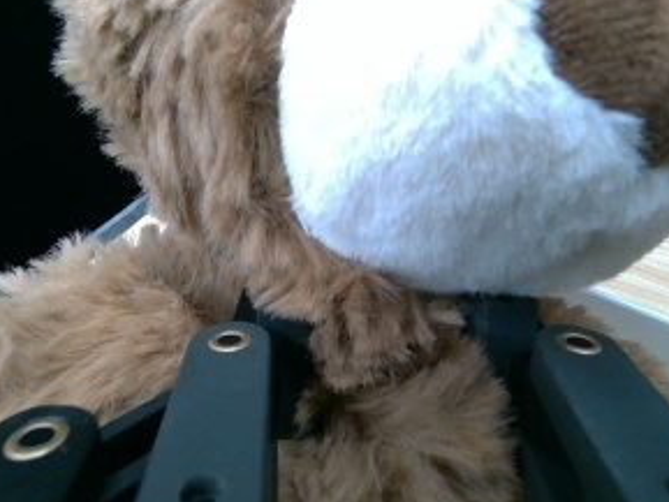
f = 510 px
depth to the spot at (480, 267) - 7.5 centimetres
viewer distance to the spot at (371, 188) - 7.1 centimetres
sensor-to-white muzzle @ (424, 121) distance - 6.5 centimetres
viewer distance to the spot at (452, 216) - 7.0 centimetres
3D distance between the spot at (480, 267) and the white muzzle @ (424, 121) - 2.4 centimetres
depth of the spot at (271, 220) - 8.4 centimetres
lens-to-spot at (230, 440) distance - 6.0 centimetres
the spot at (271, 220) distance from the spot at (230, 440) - 3.7 centimetres
